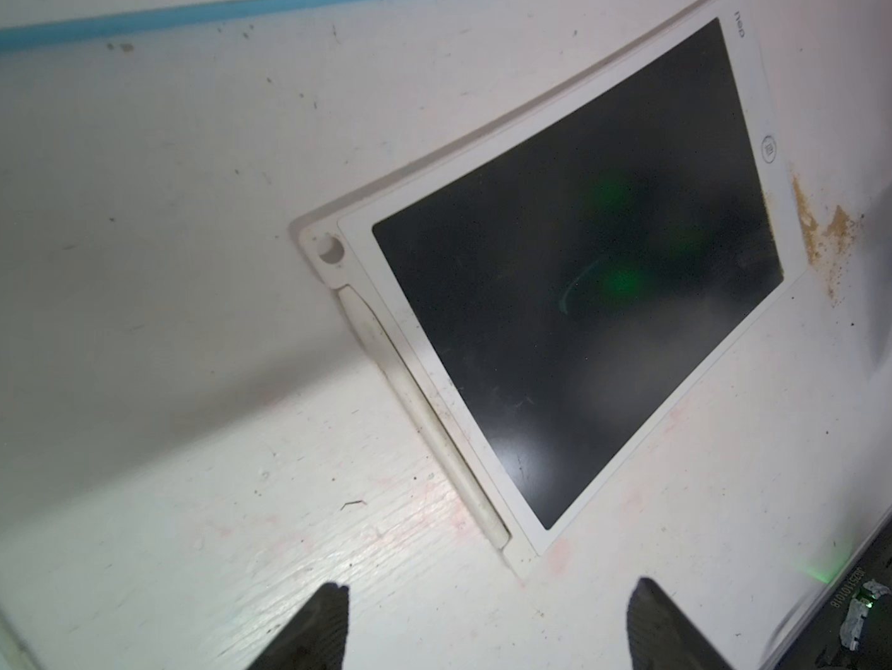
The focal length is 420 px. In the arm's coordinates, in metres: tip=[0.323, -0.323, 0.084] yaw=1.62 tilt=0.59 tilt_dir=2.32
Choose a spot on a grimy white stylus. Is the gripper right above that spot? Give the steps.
Grimy white stylus: at (416, 406)
Spot straight below the gripper: (401, 482)
Error right in the image ≈ 0.006 m
Error up in the image ≈ 0.027 m
Image right, in the arm's axes = (cos(yaw), sin(yaw)) = (cos(1.62), sin(1.62)) = (-0.049, 0.999)
Image up, in the arm's axes = (-sin(yaw), cos(yaw)) = (-0.999, -0.049)
Move = error right × image right + error up × image up = 0.006 × (-0.049, 0.999) + 0.027 × (-0.999, -0.049) = (-0.027, 0.005) m
Goal = tip + move = (0.323, -0.323) + (-0.027, 0.005) = (0.296, -0.318) m
Distance to move = √((-0.027)² + 0.005²) = 0.027 m
Lined up (within 0.02 m)? 0.027 ≥ 0.02, so no
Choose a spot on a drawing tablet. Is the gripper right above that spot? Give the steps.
Drawing tablet: at (574, 270)
Spot straight below the gripper: (401, 482)
Error right in the image ≈ 0.080 m
Error up in the image ≈ 0.078 m
Image right, in the arm's axes = (cos(yaw), sin(yaw)) = (cos(1.62), sin(1.62)) = (-0.049, 0.999)
Image up, in the arm's axes = (-sin(yaw), cos(yaw)) = (-0.999, -0.049)
Move = error right × image right + error up × image up = 0.080 × (-0.049, 0.999) + 0.078 × (-0.999, -0.049) = (-0.082, 0.076) m
Goal = tip + move = (0.323, -0.323) + (-0.082, 0.076) = (0.241, -0.247) m
Distance to move = √((-0.082)² + 0.076²) = 0.112 m
Lined up (within 0.02 m)? 0.112 ≥ 0.02, so no
